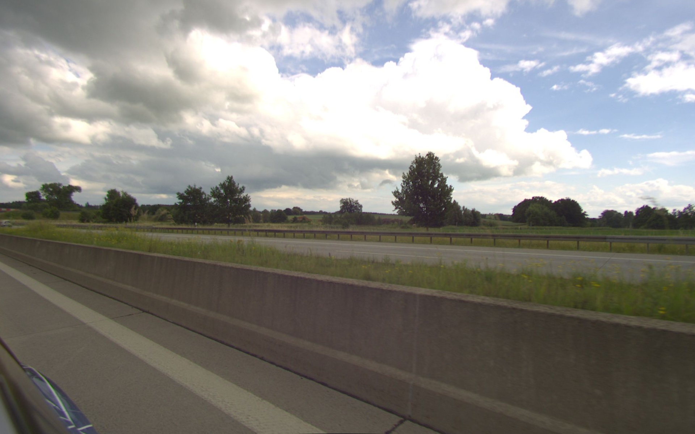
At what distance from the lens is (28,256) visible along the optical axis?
43.2 feet

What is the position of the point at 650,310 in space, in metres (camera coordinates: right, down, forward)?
(1.83, 0.55, 2.14)

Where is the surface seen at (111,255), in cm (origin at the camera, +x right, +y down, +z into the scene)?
(-472, 78, 738)

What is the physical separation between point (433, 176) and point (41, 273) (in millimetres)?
32522

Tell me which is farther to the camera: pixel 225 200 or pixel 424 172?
pixel 225 200

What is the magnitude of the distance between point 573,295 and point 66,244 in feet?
39.2

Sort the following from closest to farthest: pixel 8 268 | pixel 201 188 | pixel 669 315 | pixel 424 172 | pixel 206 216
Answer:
1. pixel 669 315
2. pixel 8 268
3. pixel 424 172
4. pixel 206 216
5. pixel 201 188

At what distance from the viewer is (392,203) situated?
129ft

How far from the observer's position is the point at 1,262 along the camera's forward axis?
13957 mm

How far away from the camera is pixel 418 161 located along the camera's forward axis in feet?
120

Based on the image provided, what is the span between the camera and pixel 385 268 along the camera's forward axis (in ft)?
38.7

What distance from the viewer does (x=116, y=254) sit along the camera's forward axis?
7.18 metres

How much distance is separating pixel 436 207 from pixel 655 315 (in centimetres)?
3374

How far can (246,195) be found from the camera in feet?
207

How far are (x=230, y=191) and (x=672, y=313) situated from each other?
62571mm

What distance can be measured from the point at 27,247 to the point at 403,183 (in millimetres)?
31430

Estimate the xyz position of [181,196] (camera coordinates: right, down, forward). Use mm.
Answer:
(-30444, -3476, 68564)

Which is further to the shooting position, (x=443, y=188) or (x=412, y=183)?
(x=412, y=183)

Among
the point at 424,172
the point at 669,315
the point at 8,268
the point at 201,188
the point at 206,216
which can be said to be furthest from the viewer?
the point at 201,188

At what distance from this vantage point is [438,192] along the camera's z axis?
3474 cm

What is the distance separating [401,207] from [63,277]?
30819mm

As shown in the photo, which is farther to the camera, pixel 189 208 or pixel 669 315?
pixel 189 208

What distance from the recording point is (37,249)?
40.4ft
